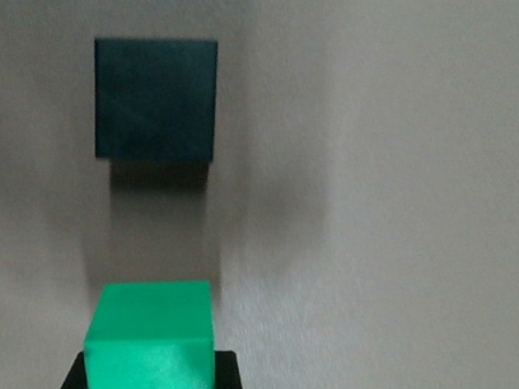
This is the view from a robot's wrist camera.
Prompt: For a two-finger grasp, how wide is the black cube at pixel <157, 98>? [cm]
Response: Approximately 3.3 centimeters.

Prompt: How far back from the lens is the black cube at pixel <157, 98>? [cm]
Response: Approximately 13.6 centimeters.

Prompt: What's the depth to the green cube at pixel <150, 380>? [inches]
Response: Approximately 5.1 inches.

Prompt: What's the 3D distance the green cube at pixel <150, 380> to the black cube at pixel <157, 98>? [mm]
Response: Approximately 76 millimeters.

